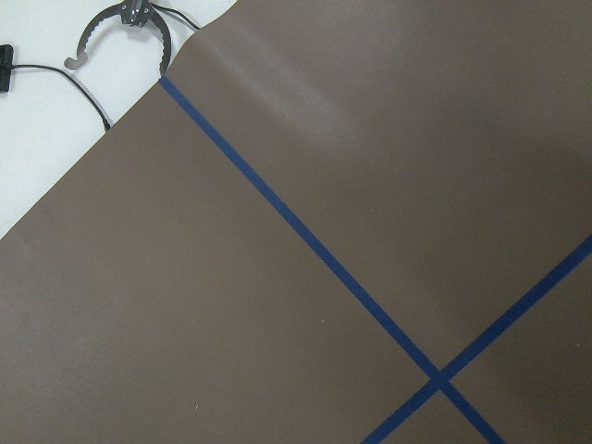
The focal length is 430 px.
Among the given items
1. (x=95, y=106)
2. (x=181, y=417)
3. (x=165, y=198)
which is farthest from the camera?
(x=95, y=106)

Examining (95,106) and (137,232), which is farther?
(95,106)

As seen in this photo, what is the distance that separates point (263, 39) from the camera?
43.9cm

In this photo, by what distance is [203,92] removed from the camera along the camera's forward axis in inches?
17.51

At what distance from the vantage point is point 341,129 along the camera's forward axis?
40.7 cm

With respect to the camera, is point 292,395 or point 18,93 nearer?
point 292,395

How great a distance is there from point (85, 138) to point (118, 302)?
28.0 centimetres

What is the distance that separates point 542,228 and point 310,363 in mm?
229

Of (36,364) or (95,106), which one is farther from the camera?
(95,106)

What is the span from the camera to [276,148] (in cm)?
41.9

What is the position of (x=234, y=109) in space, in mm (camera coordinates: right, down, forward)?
(-62, -116, 434)

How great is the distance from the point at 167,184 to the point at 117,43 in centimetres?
29.9

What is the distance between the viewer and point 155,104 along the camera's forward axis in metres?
0.46

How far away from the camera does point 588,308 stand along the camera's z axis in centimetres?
34.1

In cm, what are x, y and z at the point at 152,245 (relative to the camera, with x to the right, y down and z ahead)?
(-14.5, 2.2, 43.3)

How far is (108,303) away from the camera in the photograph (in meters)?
0.43

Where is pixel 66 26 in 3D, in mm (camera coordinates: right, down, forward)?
(-340, -293, 633)

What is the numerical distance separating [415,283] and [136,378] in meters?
0.28

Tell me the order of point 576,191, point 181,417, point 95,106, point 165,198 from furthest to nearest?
point 95,106 → point 165,198 → point 181,417 → point 576,191

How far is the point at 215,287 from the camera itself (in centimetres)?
41.2

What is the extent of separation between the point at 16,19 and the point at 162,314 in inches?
21.88

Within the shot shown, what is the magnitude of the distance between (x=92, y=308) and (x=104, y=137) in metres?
0.18

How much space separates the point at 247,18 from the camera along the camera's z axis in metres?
0.45
